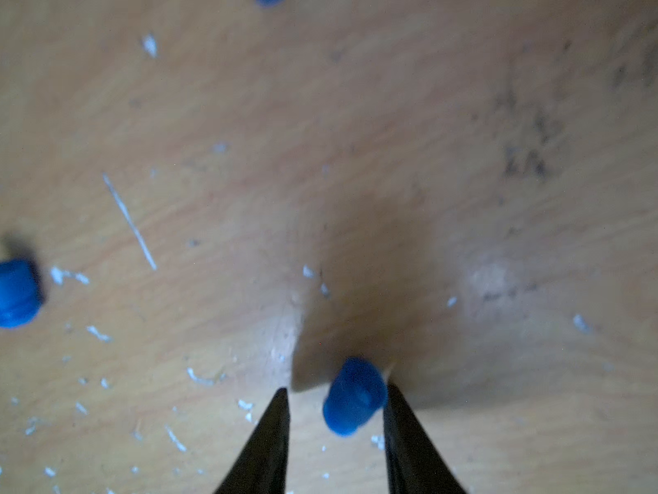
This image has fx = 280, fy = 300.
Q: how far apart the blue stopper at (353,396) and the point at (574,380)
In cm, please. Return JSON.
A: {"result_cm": 6.5}
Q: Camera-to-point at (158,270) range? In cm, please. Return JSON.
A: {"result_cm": 9.3}
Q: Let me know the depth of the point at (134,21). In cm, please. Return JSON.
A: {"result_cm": 7.1}
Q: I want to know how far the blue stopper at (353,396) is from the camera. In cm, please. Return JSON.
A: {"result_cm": 7.7}
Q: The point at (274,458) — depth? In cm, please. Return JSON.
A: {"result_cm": 7.3}
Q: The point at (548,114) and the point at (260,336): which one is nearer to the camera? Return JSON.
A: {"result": "point at (548,114)"}
